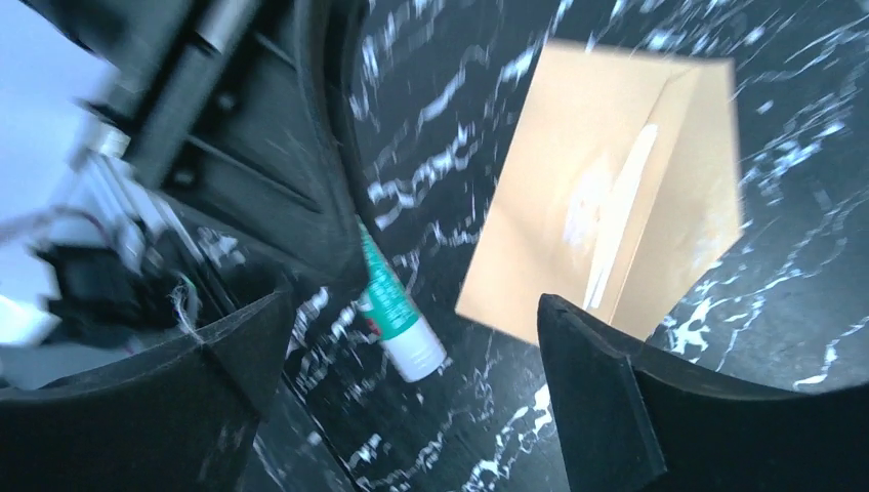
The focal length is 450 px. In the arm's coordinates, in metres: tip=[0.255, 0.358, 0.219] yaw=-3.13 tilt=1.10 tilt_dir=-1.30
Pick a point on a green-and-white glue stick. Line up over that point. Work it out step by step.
Green-and-white glue stick: at (411, 345)
Where the gripper would land: (543, 313)
Offset right in the image ~ -0.013 m
Offset up in the image ~ -0.016 m
Image right, in the arm's axes = (cos(yaw), sin(yaw)) = (cos(-3.13), sin(-3.13)) = (-1.000, -0.012)
Image up, in the arm's axes = (-sin(yaw), cos(yaw)) = (0.012, -1.000)
Move = offset right * image right + offset up * image up = -0.013 * (-1.000, -0.012) + (-0.016) * (0.012, -1.000) = (0.013, 0.016) m
New position = tip + move = (0.255, 0.358) + (0.013, 0.016) = (0.268, 0.374) m
Distance to move = sqrt(0.013**2 + 0.016**2) = 0.021 m
Lined up before the move (within 0.02 m)? 0.021 >= 0.02, so no
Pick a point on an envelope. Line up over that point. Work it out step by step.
Envelope: at (614, 219)
Where the gripper would land: (543, 313)
Offset right in the image ~ 0.054 m
Offset up in the image ~ 0.063 m
Image right, in the arm's axes = (cos(yaw), sin(yaw)) = (cos(-3.13), sin(-3.13)) = (-1.000, -0.012)
Image up, in the arm's axes = (-sin(yaw), cos(yaw)) = (0.012, -1.000)
Move = offset right * image right + offset up * image up = 0.054 * (-1.000, -0.012) + 0.063 * (0.012, -1.000) = (-0.053, -0.064) m
New position = tip + move = (0.255, 0.358) + (-0.053, -0.064) = (0.202, 0.294) m
Distance to move = sqrt((-0.053)**2 + (-0.064)**2) = 0.083 m
Lined up before the move (within 0.02 m)? 0.083 >= 0.02, so no
